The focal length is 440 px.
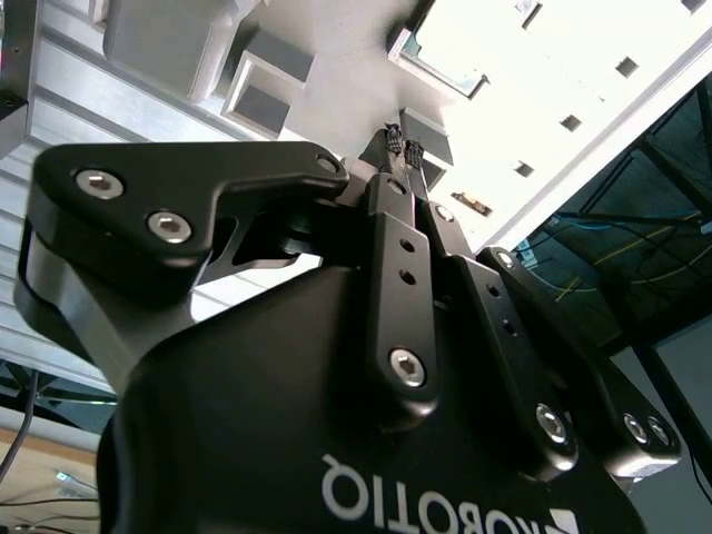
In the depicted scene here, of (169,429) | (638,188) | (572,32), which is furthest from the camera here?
(638,188)

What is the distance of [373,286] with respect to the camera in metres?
0.086

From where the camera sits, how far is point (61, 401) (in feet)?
5.962

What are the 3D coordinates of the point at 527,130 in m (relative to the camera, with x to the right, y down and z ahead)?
(0.111, -0.086, 0.280)

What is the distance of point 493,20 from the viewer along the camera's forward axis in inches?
8.68

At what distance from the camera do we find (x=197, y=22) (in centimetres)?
11.1

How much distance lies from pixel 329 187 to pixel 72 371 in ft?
1.588

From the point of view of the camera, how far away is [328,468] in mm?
61

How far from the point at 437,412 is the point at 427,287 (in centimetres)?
2.6

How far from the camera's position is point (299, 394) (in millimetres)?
67

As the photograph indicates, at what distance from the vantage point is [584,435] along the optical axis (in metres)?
0.094

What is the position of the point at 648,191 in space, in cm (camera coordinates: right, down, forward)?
(86.6, -21.7, 128.3)

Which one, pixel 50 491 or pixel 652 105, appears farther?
pixel 50 491

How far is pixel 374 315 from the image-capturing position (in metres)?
0.079

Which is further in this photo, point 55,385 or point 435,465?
point 55,385

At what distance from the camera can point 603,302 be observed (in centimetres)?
158.6

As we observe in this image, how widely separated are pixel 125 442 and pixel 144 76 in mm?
102

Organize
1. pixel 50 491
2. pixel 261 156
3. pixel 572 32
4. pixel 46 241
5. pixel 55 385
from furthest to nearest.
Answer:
pixel 55 385 > pixel 50 491 > pixel 572 32 > pixel 261 156 > pixel 46 241

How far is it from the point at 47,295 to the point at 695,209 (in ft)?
5.419

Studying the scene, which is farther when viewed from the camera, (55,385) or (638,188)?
(55,385)

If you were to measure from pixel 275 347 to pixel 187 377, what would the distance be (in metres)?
0.015

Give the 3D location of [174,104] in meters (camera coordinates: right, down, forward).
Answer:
(-0.115, -0.104, 0.282)

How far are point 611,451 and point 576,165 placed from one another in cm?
24.8
